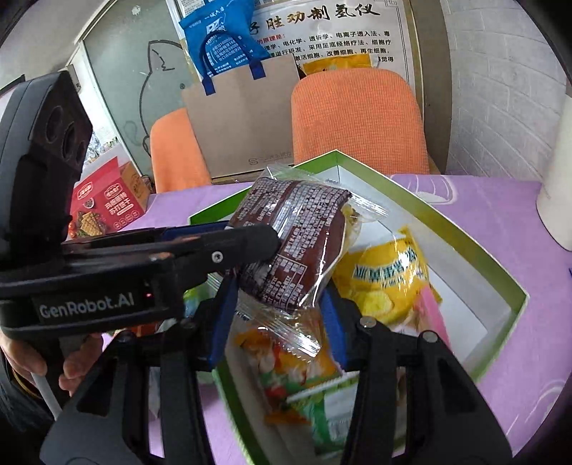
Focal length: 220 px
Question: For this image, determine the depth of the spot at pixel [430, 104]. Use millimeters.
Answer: 634 mm.

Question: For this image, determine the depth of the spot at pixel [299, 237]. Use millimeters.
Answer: 113 mm.

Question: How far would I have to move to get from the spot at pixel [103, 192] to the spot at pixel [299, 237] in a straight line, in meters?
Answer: 0.482 m.

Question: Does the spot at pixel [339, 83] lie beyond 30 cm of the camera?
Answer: Yep.

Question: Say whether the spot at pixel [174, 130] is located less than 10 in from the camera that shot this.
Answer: Nope.

